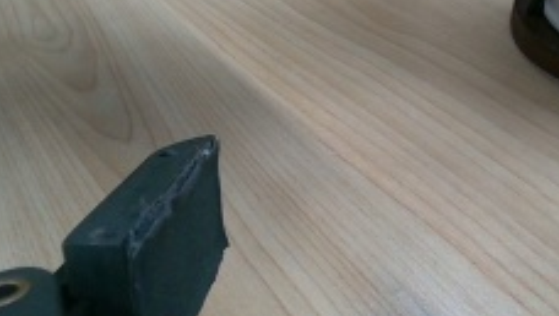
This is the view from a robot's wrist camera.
Question: The point at (x=55, y=135) is how far from the camera?
Answer: I'd say 20.7 centimeters.

Question: Which of the two, the point at (x=540, y=8) or the point at (x=131, y=37), is further from the camera?
Answer: I'd go with the point at (x=131, y=37).

Question: Can you tell me whether the point at (x=540, y=214) or the point at (x=185, y=28) is closer to the camera?
Answer: The point at (x=540, y=214), I think.

Question: Please tell me the depth of the point at (x=319, y=74) as seen from the camera.
Answer: 21.8 centimeters or so.

Question: Checking: how far is the point at (x=422, y=86) from my camera right now?
Answer: Its depth is about 20.5 centimeters.

